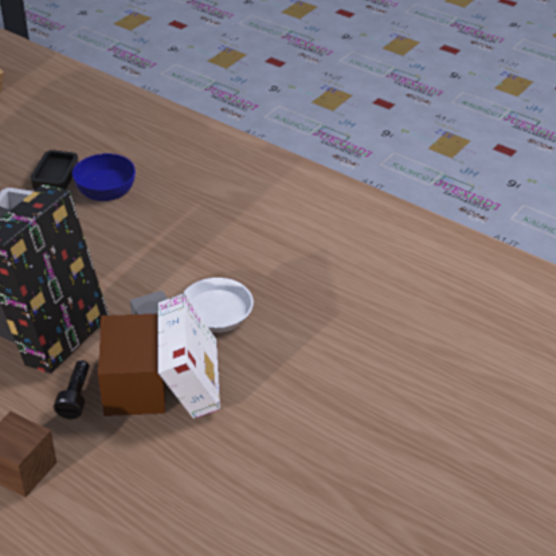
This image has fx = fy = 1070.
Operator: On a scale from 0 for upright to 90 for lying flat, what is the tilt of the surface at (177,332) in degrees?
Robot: 67 deg
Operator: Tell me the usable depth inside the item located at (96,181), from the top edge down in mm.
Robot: 22mm
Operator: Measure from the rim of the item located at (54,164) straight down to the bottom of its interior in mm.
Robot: 10mm
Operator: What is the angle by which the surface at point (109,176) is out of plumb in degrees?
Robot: 89 deg
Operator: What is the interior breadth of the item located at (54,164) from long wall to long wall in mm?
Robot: 37mm
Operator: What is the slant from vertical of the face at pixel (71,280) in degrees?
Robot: 12 deg
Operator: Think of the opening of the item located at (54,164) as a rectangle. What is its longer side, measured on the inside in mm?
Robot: 62mm
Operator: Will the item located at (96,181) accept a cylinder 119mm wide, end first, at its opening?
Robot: no
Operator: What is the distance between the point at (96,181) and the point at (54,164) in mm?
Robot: 69mm
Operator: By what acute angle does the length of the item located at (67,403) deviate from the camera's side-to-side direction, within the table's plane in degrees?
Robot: 84 deg
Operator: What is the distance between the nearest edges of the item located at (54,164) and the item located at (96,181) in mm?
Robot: 9mm
